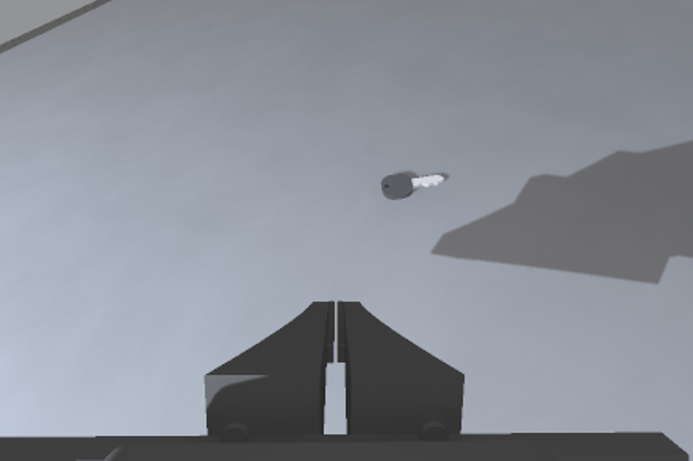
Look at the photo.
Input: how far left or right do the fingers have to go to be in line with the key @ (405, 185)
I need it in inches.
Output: right: 1.7 inches
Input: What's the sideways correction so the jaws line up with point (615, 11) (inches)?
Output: right: 10.8 inches
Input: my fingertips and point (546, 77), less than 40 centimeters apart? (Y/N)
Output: Y
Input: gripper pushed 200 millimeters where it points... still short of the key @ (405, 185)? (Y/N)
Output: N
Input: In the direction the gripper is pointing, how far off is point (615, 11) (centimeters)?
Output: 21.8 centimeters
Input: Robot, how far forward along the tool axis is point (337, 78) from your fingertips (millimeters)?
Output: 212 millimeters
